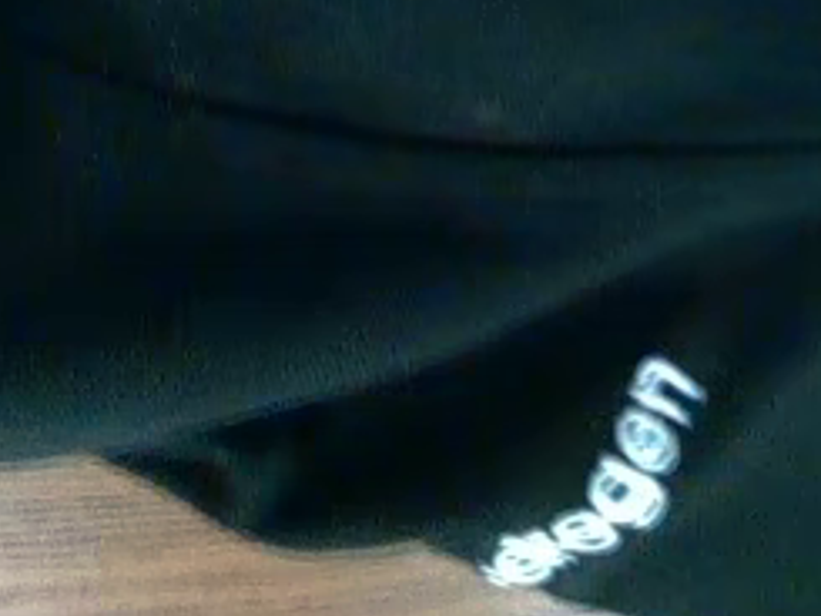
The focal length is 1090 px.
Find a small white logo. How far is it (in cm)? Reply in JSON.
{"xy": [628, 493], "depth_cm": 15.9}
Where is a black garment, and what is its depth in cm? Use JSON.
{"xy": [470, 148], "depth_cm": 14.8}
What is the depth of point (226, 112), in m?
0.14
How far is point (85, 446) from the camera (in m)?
0.15
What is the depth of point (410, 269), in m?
0.15
